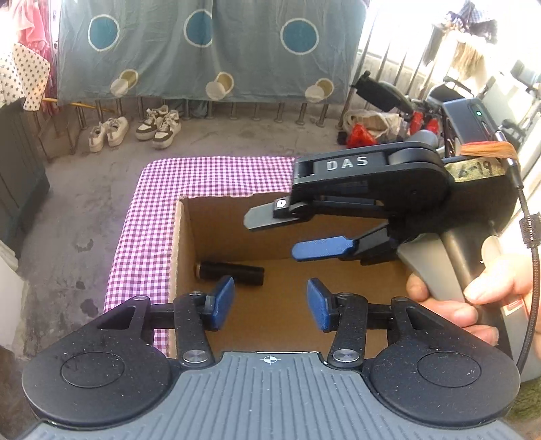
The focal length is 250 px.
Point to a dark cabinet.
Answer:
[20, 169]

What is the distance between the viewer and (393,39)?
3.526ft

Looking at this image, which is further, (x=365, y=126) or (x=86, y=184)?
(x=365, y=126)

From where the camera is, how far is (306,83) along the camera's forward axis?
126.1 centimetres

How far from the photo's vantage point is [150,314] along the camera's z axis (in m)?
0.086

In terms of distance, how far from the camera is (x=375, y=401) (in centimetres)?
4.4

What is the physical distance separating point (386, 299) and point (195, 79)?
4.348ft

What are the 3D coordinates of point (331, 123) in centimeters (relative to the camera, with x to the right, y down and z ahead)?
(38.8, -64.3, 153.2)

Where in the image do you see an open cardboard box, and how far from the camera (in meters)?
[216, 230], 0.267 meters

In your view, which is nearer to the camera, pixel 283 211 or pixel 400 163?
pixel 400 163

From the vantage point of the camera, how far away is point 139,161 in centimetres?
107.1

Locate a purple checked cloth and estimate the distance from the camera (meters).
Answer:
[203,176], 0.405 meters

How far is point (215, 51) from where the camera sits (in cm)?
104.9

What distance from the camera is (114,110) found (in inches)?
47.07

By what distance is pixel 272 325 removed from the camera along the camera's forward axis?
26.5 centimetres

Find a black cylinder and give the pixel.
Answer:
(230, 272)

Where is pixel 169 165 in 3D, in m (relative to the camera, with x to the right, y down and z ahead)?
(-0.179, -0.101, 0.413)

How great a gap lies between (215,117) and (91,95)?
30.73 inches

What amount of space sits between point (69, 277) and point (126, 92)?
1.009 m

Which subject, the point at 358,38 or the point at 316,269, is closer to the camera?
the point at 316,269

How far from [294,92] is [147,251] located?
129.3 cm
